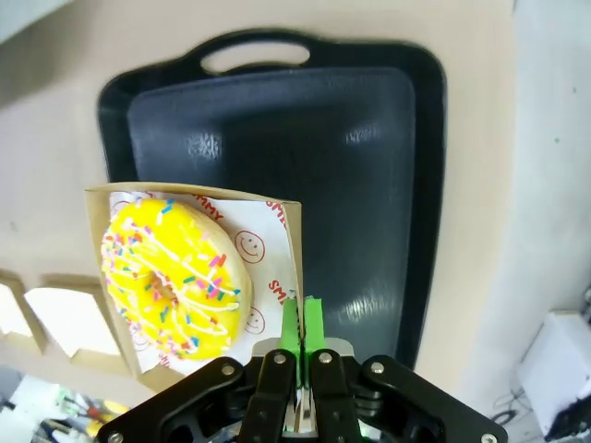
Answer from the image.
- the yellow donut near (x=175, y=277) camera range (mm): 145
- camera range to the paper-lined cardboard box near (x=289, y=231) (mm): 142
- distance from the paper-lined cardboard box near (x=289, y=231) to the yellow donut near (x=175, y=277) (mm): 56
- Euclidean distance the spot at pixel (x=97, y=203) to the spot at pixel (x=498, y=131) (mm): 313
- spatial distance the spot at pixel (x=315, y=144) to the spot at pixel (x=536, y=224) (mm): 1389
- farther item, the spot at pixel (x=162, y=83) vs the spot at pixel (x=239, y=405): spot at pixel (x=162, y=83)
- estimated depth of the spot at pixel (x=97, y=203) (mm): 165
